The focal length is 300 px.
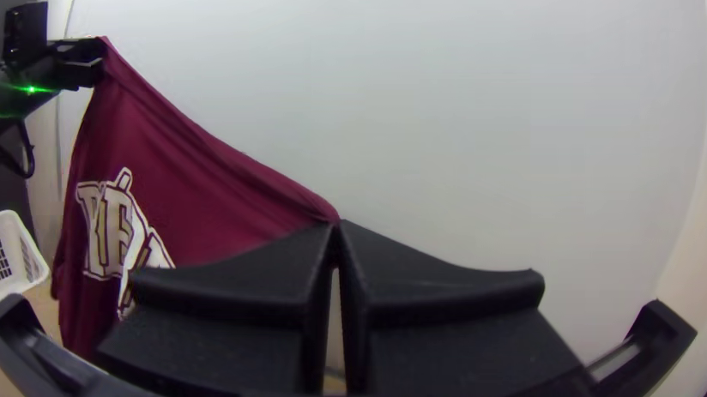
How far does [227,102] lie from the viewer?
452mm

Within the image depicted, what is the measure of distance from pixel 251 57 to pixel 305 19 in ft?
0.36

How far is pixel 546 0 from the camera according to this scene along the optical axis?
33.4 cm

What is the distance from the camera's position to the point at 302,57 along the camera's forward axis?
1.360ft

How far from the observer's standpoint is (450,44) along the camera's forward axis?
0.39m

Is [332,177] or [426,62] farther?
[332,177]

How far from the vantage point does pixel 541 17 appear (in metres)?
0.35

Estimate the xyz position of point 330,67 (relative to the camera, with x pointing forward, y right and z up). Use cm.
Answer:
(41.7, -3.4, 19.9)

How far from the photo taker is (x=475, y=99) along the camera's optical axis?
0.41m

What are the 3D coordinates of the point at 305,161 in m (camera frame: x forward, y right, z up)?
(0.473, -0.077, 0.059)

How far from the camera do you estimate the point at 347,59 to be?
41.0 cm

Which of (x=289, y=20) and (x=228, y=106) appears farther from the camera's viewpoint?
(x=228, y=106)

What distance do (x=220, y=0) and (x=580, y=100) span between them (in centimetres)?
66.5

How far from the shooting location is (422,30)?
383 mm

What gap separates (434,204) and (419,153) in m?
0.09

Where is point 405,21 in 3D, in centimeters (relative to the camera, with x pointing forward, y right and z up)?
(38.1, 8.2, 26.2)

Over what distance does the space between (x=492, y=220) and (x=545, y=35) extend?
0.33 metres

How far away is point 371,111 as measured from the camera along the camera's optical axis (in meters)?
0.43

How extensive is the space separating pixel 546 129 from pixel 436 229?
253mm

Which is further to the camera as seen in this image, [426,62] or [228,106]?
[228,106]

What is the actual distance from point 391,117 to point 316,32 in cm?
17.9
